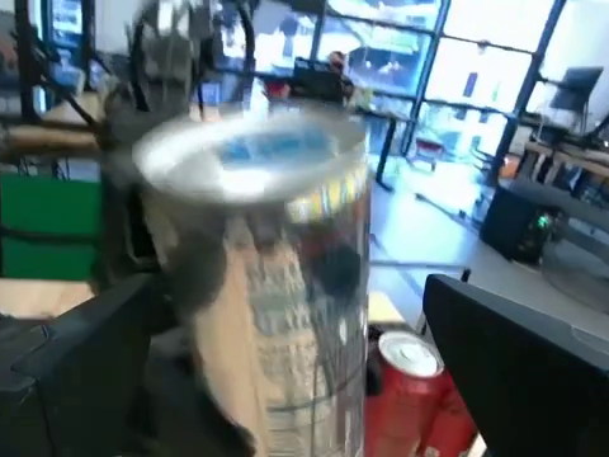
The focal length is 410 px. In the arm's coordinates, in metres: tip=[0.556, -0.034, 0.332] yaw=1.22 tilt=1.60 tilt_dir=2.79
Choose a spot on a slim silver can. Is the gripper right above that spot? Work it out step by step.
Slim silver can: pixel (284, 235)
Where the gripper would land: (294, 323)
Error right in the picture: about -0.007 m
Error up in the picture: about -0.004 m
Picture right, in the arm's axes = (cos(yaw), sin(yaw)) = (cos(1.22), sin(1.22)) = (0.344, 0.939)
Picture up, in the arm's axes = (-sin(yaw), cos(yaw)) = (-0.939, 0.344)
Move = error right * picture right + error up * picture up = -0.007 * (0.344, 0.939) + (-0.004) * (-0.939, 0.344) = (0.001, -0.008) m
Target = tip + move = (0.556, -0.034) + (0.001, -0.008) = (0.557, -0.042) m
Distance to move = sqrt(0.001^2 + (-0.008)^2) = 0.008 m
Lined up (within 0.02 m)? 0.008 < 0.02, so yes
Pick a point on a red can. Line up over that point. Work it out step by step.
Red can: pixel (400, 411)
Where the gripper would land: (294, 323)
Error right in the picture: about 0.129 m
Error up in the picture: about 0.165 m, ignoring height (the point only appears below the landing spot because of the viewpoint)
Picture right, in the arm's axes = (cos(yaw), sin(yaw)) = (cos(1.22), sin(1.22)) = (0.344, 0.939)
Picture up, in the arm's axes = (-sin(yaw), cos(yaw)) = (-0.939, 0.344)
Move = error right * picture right + error up * picture up = 0.129 * (0.344, 0.939) + 0.165 * (-0.939, 0.344) = (-0.111, 0.178) m
Target = tip + move = (0.556, -0.034) + (-0.111, 0.178) = (0.445, 0.144) m
Distance to move = sqrt((-0.111)^2 + 0.178^2) = 0.210 m
Lined up already (within 0.02 m)? 0.210 >= 0.02, so no
